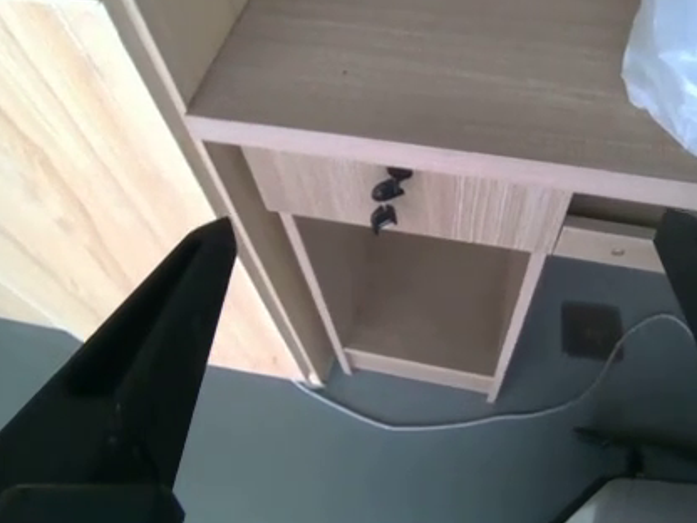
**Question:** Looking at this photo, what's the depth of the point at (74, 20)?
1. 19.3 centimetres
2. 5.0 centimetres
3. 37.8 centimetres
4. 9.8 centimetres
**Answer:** 3

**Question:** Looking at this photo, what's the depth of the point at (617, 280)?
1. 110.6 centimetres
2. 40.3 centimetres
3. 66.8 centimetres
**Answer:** 1

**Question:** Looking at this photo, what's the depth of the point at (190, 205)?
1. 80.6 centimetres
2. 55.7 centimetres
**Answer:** 2

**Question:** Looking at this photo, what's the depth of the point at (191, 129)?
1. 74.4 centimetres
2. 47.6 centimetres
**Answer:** 2

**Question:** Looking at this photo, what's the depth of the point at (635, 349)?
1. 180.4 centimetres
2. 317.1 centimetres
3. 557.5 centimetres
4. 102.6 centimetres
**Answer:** 4

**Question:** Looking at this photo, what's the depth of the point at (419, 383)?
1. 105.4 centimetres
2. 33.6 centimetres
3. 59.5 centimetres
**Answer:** 1

